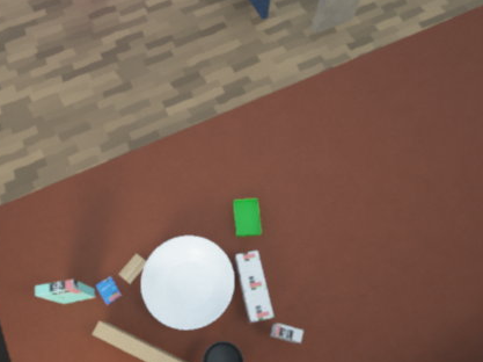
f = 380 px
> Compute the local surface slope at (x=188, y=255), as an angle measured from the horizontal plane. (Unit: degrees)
32°.
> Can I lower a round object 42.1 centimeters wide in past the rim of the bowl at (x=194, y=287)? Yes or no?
No.
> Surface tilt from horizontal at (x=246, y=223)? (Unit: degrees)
0°.
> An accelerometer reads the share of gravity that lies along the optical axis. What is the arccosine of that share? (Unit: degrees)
24°.
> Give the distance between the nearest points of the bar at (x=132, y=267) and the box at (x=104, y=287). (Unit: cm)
1.7 centimeters.
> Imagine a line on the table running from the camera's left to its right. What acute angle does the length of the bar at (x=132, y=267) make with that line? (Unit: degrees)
53°.
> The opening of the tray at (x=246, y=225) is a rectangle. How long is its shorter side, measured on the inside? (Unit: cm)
5.5 centimeters.
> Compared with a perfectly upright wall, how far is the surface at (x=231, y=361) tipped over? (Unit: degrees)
89°.
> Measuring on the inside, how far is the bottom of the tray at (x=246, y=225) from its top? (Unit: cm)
1.5 centimeters.
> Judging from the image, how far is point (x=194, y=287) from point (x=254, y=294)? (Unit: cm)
14.2 centimeters.
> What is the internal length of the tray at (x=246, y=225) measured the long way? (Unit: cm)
8.5 centimeters.
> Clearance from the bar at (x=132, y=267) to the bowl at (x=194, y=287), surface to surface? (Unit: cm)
3.1 centimeters.
